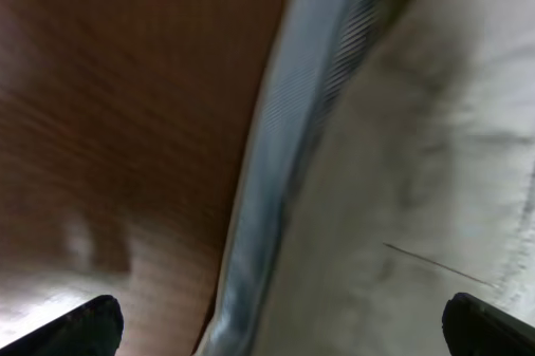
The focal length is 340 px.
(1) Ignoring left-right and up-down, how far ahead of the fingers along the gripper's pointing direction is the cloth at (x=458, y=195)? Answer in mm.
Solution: 81 millimeters.
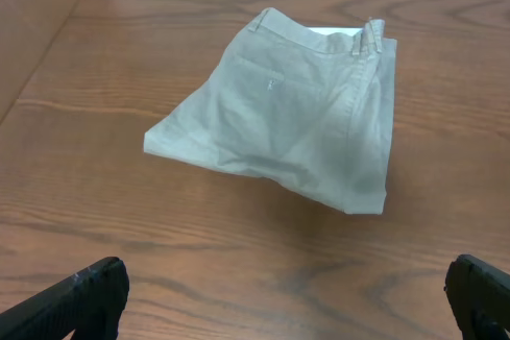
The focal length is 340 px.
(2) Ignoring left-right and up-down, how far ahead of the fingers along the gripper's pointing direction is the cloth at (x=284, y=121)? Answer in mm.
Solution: 357 millimeters.
